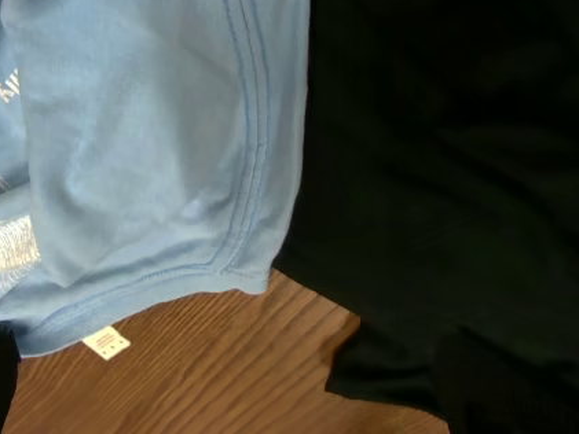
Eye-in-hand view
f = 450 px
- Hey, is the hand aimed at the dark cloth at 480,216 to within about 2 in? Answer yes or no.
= no
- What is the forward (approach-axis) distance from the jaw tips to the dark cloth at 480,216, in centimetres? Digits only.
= 10
